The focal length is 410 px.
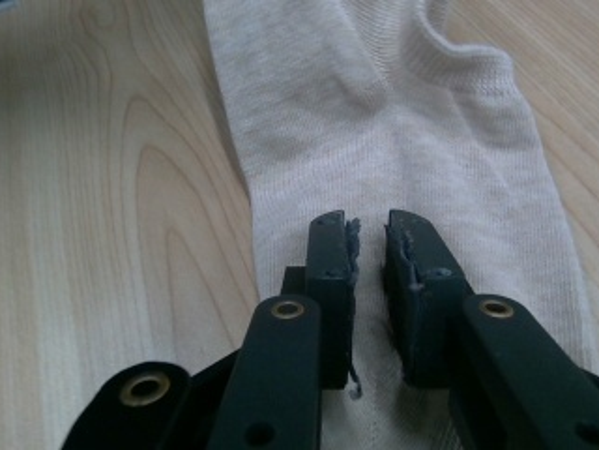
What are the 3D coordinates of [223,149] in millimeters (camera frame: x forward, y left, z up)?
(144, 26, 26)

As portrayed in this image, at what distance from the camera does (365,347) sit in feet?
0.29

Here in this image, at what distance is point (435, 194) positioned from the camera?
10.2 centimetres

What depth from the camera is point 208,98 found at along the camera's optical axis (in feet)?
0.52

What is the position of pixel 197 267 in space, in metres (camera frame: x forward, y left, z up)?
(0.124, 0.030, -0.013)

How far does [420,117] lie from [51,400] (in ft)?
0.43

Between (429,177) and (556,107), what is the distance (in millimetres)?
60

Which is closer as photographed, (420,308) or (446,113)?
(420,308)

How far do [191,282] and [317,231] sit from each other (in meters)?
0.05

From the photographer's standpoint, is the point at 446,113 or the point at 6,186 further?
the point at 6,186

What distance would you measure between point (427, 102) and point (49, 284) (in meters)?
0.13

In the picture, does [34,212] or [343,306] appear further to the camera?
[34,212]

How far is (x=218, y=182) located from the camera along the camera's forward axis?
0.14 meters

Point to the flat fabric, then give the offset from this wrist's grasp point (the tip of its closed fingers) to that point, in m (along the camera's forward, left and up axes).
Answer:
[358, 113], offset (0.016, 0.000, 0.044)

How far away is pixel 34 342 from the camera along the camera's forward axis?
124 mm

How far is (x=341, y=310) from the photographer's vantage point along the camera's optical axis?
0.07m

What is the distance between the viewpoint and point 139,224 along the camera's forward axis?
0.14m

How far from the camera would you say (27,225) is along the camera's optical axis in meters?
0.15
